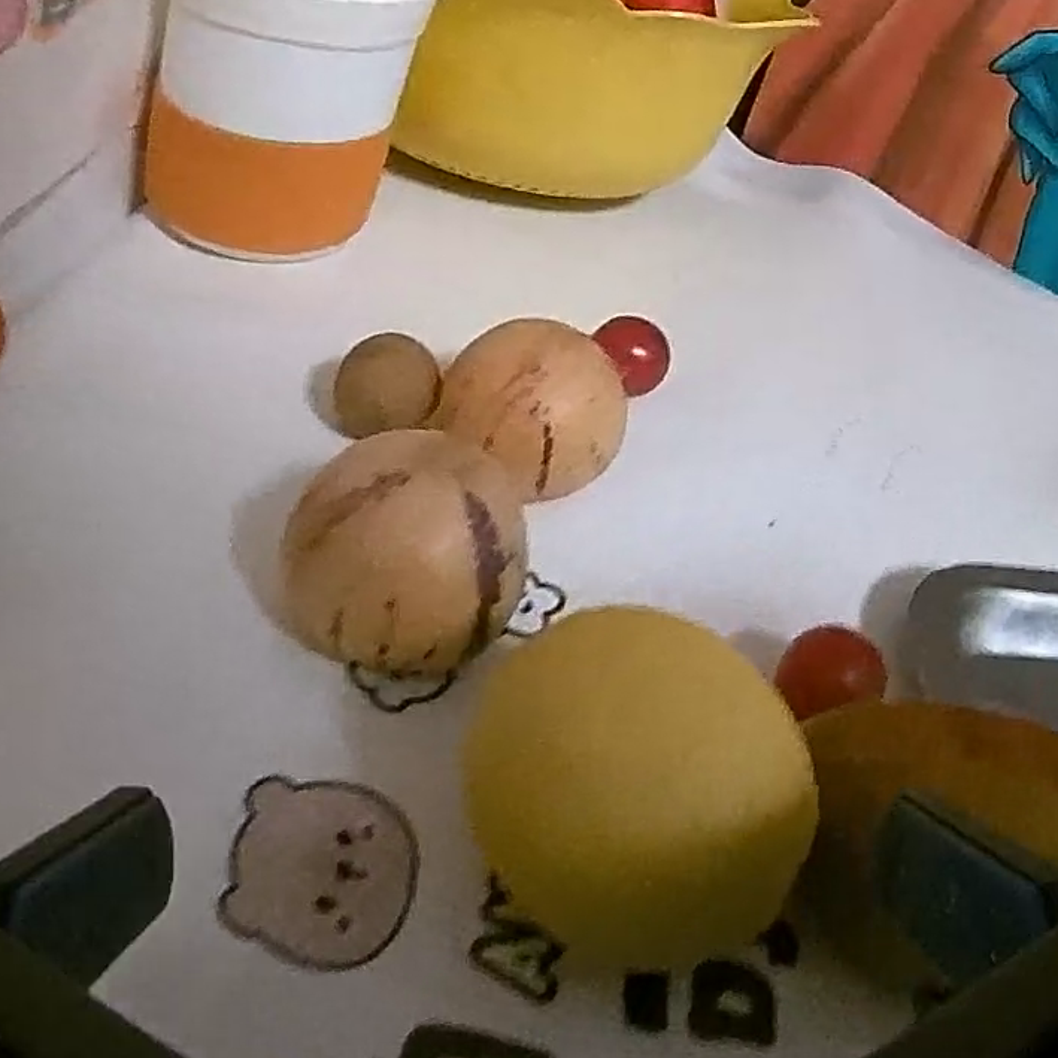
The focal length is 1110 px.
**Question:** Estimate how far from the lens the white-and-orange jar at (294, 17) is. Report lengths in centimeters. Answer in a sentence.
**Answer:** The range from the camera to the white-and-orange jar at (294, 17) is 27.6 cm.

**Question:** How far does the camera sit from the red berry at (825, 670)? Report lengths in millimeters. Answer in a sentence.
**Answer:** The distance from the camera to the red berry at (825, 670) is 227 mm.

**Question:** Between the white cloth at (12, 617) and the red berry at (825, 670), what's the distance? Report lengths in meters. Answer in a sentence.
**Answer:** The distance of the white cloth at (12, 617) from the red berry at (825, 670) is about 0.166 m.

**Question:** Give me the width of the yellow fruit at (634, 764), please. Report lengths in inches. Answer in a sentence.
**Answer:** Side to side, the width of the yellow fruit at (634, 764) is about 2.0 in.

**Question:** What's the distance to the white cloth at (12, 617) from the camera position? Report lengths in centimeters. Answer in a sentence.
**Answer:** The range from the camera to the white cloth at (12, 617) is 19.9 cm.

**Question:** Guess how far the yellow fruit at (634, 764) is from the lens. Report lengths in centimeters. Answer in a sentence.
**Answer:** The yellow fruit at (634, 764) has a depth from the camera of 15.5 cm.

